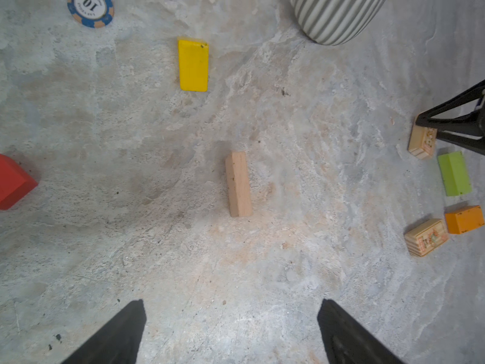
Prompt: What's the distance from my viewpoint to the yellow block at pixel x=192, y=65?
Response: Approx. 8.3 inches.

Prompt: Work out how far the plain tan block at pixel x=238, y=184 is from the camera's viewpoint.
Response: Approx. 7.7 inches.

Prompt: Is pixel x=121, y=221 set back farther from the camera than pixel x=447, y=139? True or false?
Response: False.

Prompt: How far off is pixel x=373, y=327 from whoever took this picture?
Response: Approx. 10.0 inches.

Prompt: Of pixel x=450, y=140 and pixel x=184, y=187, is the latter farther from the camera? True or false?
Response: False.

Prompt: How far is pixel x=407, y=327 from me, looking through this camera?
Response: Approx. 10.6 inches.

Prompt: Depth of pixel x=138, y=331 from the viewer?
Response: Approx. 3.1 inches.

